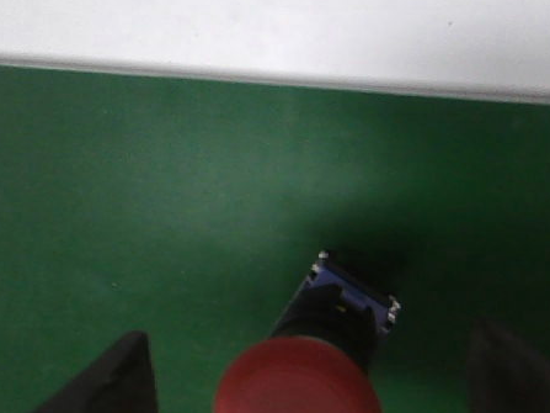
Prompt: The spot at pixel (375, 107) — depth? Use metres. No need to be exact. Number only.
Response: 0.19

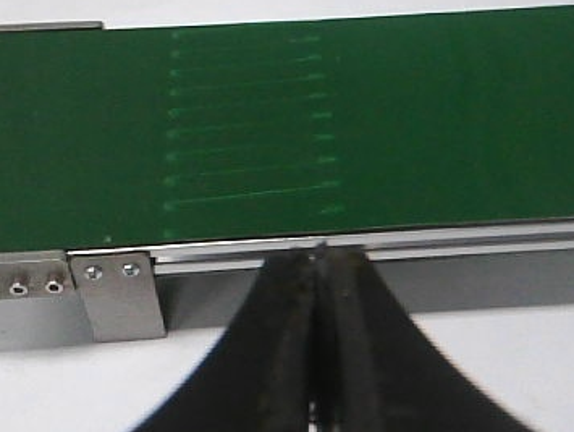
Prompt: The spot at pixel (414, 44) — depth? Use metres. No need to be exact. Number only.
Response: 0.42

